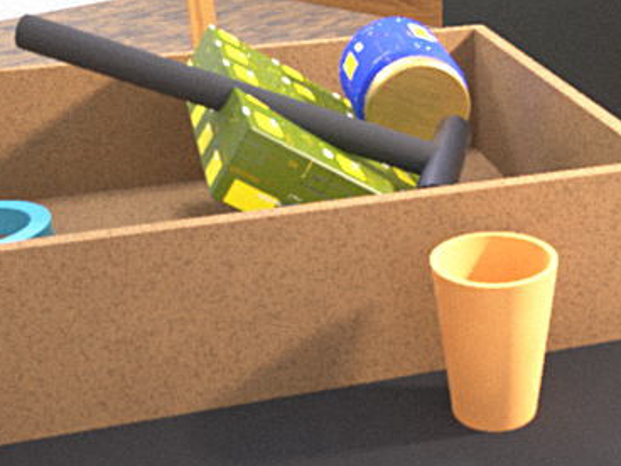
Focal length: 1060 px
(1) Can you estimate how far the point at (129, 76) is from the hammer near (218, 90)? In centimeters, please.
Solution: 6.1 centimeters
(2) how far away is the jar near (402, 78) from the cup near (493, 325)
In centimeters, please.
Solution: 27.9 centimeters
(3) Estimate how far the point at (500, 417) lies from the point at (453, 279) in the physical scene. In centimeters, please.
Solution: 9.3 centimeters
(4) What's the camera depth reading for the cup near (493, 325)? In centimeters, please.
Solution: 56.3 centimeters
